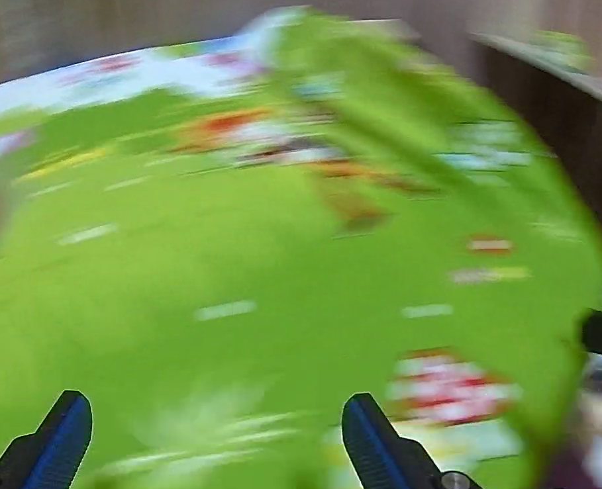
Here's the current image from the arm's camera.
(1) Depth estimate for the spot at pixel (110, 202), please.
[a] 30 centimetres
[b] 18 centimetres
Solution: a
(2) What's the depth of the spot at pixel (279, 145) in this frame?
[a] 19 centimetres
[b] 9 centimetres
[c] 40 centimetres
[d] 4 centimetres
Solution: c
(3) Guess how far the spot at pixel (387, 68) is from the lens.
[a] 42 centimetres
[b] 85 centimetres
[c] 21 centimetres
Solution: a
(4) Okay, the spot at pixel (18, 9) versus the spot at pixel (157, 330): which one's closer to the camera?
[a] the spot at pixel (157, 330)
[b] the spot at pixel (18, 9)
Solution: a
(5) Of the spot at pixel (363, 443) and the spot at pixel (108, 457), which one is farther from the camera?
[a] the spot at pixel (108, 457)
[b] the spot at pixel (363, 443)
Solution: a
